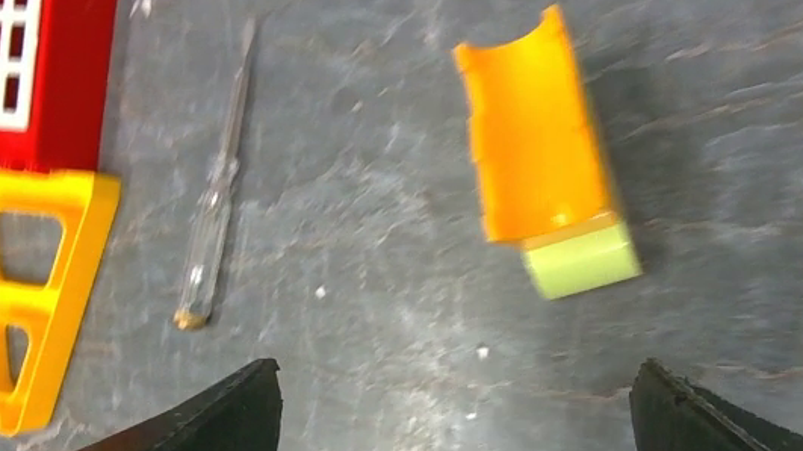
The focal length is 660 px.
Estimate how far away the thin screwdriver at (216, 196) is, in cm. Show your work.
Actual size ≈ 13.5 cm
Endpoints: (189, 329), (254, 16)
Size in the image = √((254 − 189)² + (329 − 16)²) = 320 px
Distance = focal length × actual size ÷ size in the image = 660 × 13.5 ÷ 320 = 27.8 cm
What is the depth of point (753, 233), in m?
0.212
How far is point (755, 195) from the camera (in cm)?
21.2
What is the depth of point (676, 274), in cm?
22.0
